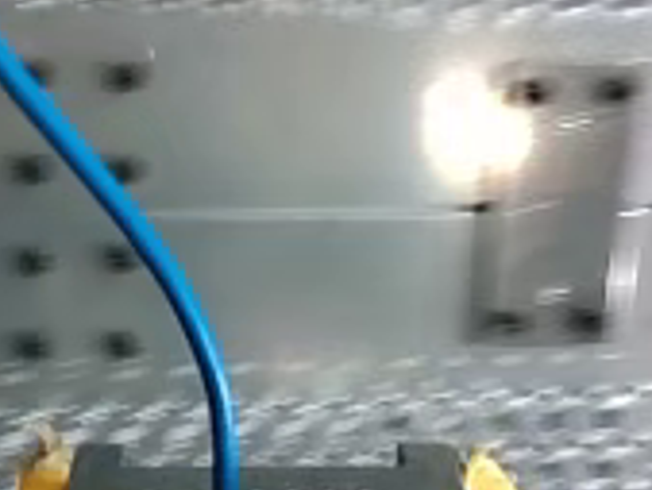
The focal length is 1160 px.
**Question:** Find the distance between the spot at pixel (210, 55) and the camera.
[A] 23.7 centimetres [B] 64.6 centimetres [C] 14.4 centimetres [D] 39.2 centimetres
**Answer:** D

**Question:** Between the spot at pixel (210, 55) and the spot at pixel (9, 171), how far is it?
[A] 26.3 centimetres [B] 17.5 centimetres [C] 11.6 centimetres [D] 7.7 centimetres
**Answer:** D

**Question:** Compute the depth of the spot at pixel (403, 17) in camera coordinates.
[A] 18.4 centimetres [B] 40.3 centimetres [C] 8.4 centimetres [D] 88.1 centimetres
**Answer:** B

